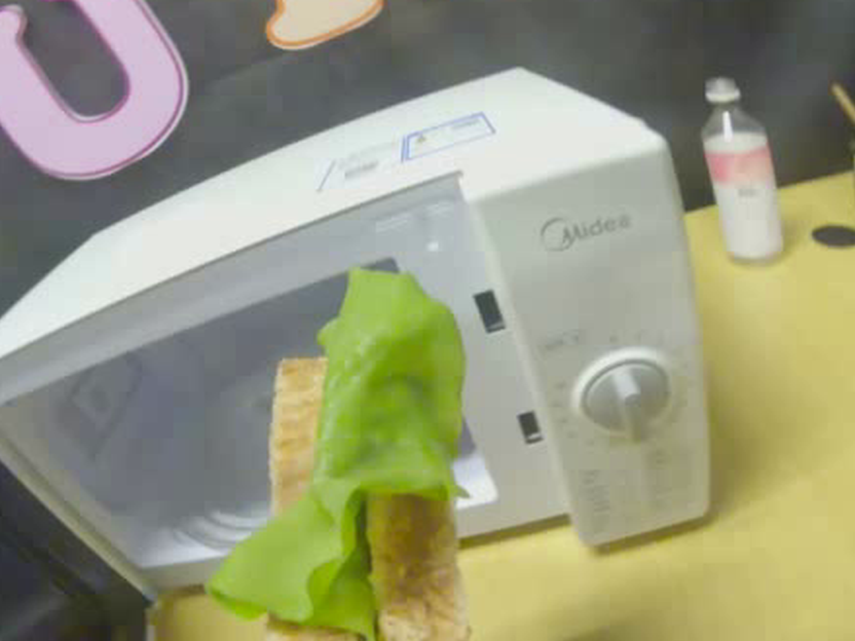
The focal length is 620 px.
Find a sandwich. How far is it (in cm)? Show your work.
Position in the image: (337, 573)
Edges: (243, 542), (455, 538)
Size in the image = sqrt((455 - 243)**2 + (542 - 538)**2) = 212 px
Actual size ~ 3.8 cm
Depth = focal length * actual size / size in the image = 620 * 3.8 / 212 = 11.1 cm
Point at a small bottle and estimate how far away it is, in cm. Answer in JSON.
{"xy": [737, 141], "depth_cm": 42.0}
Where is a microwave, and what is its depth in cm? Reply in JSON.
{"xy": [493, 189], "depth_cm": 21.4}
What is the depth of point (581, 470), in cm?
30.8
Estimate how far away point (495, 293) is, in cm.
25.1
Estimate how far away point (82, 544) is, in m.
0.37
